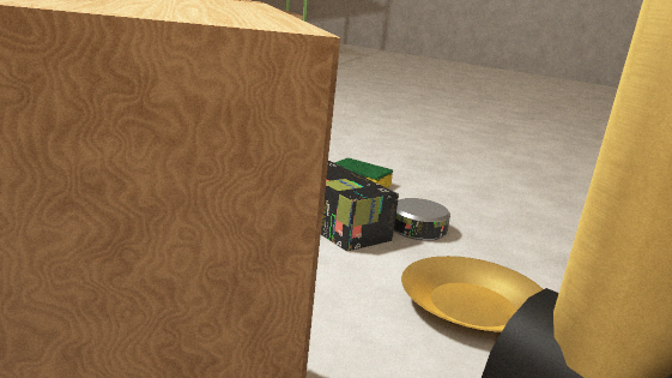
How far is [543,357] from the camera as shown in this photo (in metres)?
0.32

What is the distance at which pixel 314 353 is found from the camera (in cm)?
52.4

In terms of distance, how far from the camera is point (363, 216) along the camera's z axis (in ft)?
2.41

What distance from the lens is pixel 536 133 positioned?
158.4cm

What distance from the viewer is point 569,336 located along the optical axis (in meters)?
0.31

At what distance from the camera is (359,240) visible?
0.75 m

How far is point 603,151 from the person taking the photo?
29.9cm
